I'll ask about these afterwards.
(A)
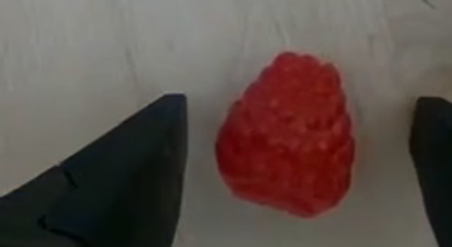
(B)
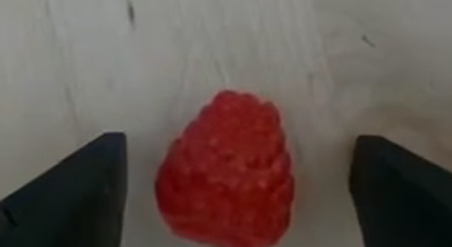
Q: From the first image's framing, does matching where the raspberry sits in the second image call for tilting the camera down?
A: no
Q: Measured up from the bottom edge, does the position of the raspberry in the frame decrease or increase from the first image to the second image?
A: decrease
